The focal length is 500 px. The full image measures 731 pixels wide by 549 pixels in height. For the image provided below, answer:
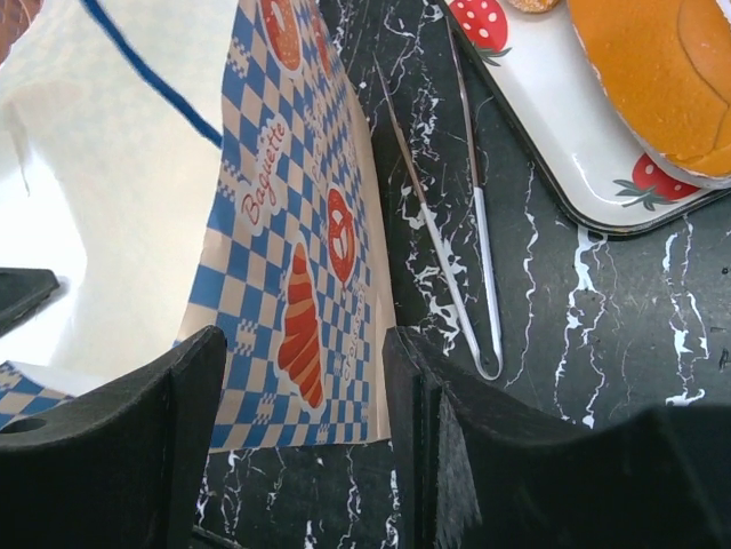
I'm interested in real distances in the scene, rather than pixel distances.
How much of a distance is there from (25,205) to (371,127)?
292mm

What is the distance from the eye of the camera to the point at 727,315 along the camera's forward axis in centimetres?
33.2

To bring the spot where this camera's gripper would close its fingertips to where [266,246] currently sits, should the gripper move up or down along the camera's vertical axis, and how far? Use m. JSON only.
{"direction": "up", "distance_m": 0.029}

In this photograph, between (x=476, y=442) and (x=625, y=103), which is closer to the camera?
(x=476, y=442)

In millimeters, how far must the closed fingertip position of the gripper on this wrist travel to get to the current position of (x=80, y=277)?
177

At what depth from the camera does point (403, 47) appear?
0.46 meters

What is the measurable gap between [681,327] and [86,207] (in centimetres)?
38.2

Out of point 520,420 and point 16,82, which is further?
point 16,82

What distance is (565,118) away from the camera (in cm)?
38.6

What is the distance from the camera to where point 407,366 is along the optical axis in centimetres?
11.0

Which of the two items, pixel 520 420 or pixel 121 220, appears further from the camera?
pixel 121 220

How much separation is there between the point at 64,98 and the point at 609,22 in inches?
13.58

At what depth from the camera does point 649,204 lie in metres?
0.35

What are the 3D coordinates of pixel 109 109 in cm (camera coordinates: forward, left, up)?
(27.8, 14.9, 9.6)

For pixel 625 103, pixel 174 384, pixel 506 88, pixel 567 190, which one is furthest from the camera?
pixel 506 88

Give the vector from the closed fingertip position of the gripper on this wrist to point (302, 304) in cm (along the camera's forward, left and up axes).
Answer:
(6.3, 0.9, 0.6)

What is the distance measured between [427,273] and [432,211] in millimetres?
53

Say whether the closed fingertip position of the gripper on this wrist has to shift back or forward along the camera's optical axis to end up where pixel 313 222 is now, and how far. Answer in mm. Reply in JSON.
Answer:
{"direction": "forward", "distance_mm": 78}

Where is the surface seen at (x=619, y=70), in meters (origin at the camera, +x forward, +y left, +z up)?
(0.336, -0.166, 0.134)

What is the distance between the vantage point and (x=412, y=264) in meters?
0.42

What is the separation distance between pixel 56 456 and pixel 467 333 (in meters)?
0.36

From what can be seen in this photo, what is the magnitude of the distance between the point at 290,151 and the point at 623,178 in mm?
265

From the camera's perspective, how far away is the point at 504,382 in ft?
1.25

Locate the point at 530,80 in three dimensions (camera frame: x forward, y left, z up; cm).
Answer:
(40.2, -13.0, 15.3)

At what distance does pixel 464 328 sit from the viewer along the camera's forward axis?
39.3 centimetres

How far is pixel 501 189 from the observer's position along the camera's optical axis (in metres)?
0.40

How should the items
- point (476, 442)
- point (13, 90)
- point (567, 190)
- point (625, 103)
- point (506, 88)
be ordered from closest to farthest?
point (476, 442) → point (13, 90) → point (625, 103) → point (567, 190) → point (506, 88)
